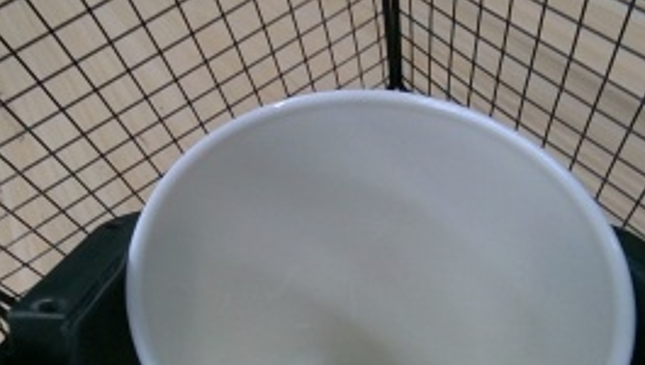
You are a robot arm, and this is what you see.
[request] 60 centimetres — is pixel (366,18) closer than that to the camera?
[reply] yep
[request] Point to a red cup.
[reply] no red cup in view
